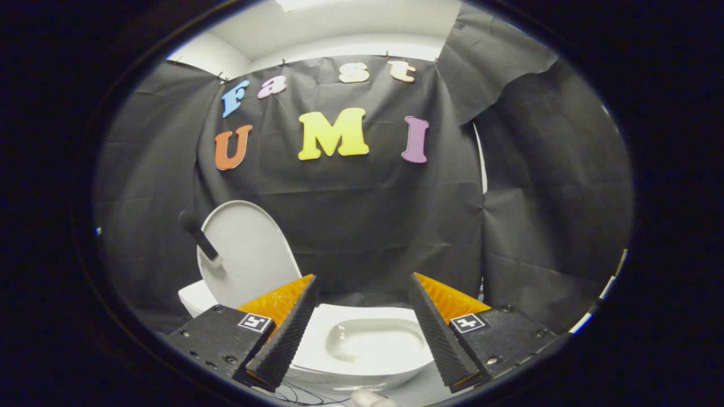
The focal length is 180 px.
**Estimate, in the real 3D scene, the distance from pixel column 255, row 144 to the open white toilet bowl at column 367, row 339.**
Roughly 1214 mm.

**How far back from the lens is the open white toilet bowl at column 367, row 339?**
387 mm or so.

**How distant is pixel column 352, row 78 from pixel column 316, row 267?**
My estimate is 1356 mm.

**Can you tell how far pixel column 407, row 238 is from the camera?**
Pixel column 407, row 238 sits about 991 mm away.

